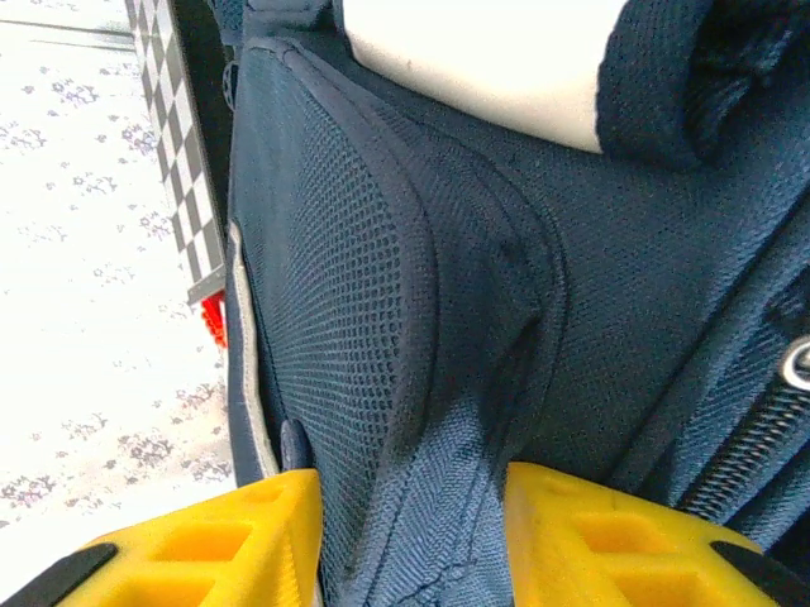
from the fingertips, is the bag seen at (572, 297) under 1 inch away
Yes or no? No
